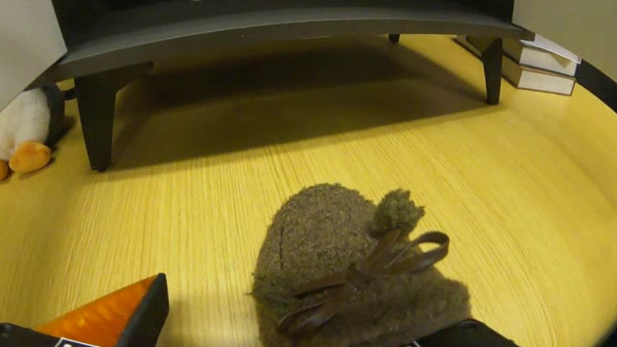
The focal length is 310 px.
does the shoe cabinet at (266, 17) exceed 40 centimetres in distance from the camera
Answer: No.
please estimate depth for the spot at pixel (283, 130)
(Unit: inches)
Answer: Around 10.9 inches.
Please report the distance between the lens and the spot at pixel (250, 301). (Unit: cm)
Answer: Around 15.7 centimetres.
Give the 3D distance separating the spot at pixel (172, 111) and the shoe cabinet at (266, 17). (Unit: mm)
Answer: Around 175 millimetres.
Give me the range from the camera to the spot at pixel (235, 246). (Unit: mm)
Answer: Around 185 millimetres.
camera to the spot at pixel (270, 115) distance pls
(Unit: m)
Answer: Around 0.293 metres.
